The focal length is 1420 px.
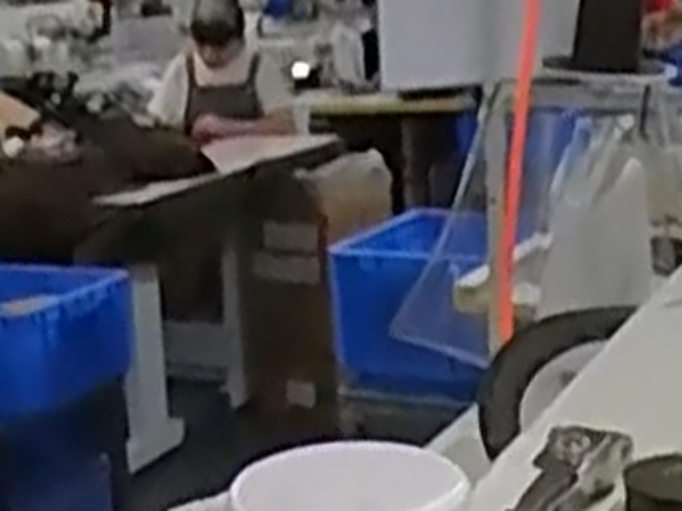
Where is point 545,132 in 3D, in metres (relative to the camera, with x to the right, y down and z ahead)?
(0.179, -0.108, 1.259)

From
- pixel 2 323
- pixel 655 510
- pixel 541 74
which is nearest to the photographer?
pixel 655 510

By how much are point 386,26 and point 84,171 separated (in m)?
1.69

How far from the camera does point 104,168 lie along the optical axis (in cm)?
282.0

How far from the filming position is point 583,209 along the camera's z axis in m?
1.29

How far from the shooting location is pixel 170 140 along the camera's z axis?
2.81 metres

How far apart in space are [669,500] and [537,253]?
39.85 inches

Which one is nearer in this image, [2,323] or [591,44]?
[591,44]

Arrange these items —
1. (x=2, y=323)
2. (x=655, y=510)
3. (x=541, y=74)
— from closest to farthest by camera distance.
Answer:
(x=655, y=510)
(x=541, y=74)
(x=2, y=323)

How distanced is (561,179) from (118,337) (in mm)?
1252

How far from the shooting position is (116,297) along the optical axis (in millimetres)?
2309

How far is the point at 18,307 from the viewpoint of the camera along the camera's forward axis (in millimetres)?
2247

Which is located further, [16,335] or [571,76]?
[16,335]

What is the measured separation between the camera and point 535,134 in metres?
1.26

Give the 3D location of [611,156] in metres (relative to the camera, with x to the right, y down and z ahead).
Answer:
(0.240, -0.089, 1.283)

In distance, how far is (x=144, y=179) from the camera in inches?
110.48

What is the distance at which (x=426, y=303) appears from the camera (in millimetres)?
1313

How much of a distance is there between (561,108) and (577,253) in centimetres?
12.9

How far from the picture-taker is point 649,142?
1232mm

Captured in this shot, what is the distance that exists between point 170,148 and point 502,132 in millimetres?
1651

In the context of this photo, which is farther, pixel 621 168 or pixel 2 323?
pixel 2 323

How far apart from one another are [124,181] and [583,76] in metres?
1.66

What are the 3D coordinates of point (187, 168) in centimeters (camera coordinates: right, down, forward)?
(-30.7, -17.6, 283.2)
